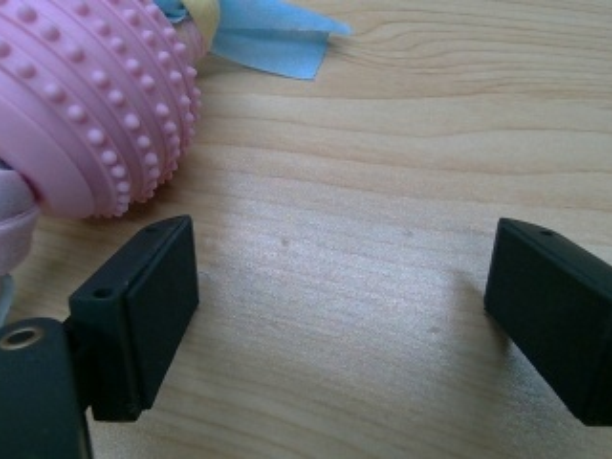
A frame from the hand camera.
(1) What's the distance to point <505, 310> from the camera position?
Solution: Approximately 8.5 cm
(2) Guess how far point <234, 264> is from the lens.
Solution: Approximately 10.7 cm
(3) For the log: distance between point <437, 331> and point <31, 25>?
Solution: Approximately 10.3 cm
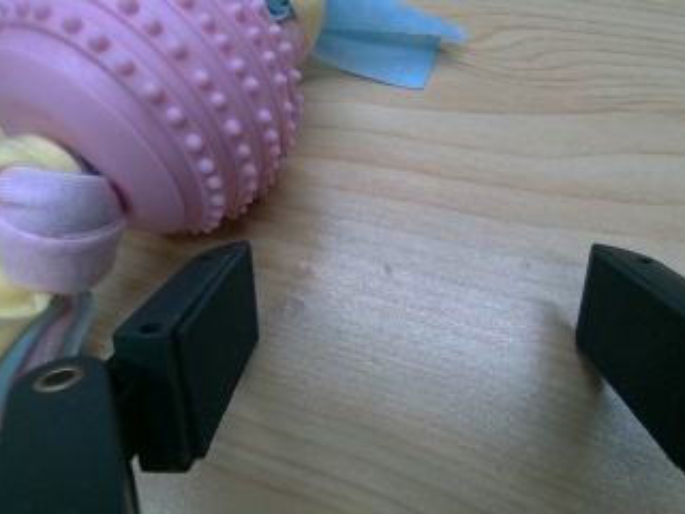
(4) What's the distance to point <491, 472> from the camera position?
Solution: Approximately 8.9 cm
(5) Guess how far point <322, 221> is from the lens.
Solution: Approximately 11.7 cm
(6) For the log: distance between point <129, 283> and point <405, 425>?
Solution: Approximately 7.1 cm
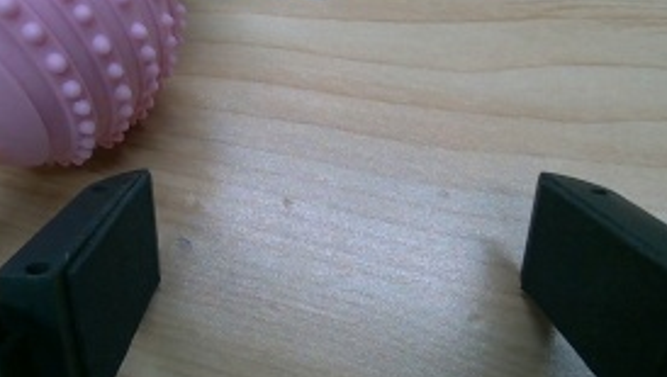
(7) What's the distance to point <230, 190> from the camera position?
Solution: Approximately 11.0 cm
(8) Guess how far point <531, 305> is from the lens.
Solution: Approximately 10.3 cm
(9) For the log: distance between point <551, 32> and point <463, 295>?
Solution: Approximately 7.4 cm
